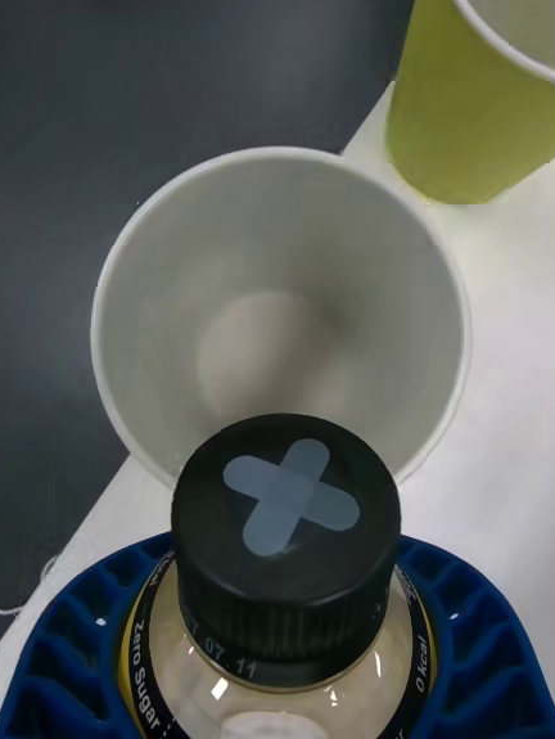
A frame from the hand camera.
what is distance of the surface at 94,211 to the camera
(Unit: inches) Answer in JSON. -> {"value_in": 51.3}
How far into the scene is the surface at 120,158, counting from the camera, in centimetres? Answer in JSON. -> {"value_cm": 131.9}
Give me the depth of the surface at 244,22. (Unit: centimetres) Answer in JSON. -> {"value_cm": 135.6}
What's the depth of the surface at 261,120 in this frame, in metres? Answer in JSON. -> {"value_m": 1.324}
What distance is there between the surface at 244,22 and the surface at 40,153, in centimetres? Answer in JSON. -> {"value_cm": 65.2}
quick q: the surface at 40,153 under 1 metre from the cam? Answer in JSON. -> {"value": false}
